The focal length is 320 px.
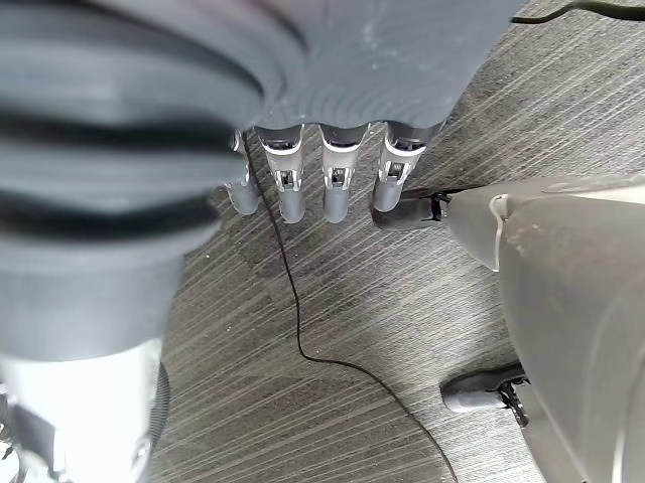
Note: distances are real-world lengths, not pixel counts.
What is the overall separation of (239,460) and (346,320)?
1.590ft

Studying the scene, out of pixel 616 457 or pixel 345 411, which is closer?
pixel 616 457

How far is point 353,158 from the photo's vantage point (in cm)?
15.8

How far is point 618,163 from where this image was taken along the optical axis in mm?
450

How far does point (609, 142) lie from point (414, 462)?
26.12 inches

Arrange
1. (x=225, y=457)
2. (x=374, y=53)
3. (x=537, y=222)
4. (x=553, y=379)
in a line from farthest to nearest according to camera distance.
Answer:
(x=225, y=457), (x=537, y=222), (x=553, y=379), (x=374, y=53)

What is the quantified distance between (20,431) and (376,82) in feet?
0.346

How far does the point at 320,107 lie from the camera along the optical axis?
82 millimetres

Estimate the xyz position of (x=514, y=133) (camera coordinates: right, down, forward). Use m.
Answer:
(0.309, -0.186, 0.476)

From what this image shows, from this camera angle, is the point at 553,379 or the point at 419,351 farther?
the point at 419,351

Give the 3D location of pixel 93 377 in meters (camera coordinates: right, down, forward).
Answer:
(-0.042, 0.023, 0.062)

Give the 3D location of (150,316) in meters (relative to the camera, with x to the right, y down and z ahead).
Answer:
(-0.033, 0.012, 0.067)

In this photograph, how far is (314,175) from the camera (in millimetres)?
580

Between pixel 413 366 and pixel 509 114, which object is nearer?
pixel 509 114

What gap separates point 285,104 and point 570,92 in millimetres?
564

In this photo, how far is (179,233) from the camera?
62 mm

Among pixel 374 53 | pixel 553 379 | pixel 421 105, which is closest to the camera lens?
pixel 374 53

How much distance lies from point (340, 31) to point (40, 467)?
10.5 cm

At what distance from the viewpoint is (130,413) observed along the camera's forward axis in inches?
2.92

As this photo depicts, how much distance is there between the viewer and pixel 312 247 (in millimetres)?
611

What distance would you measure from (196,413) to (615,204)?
879mm

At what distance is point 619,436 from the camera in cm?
11.6

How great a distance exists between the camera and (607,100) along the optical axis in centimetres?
43.6
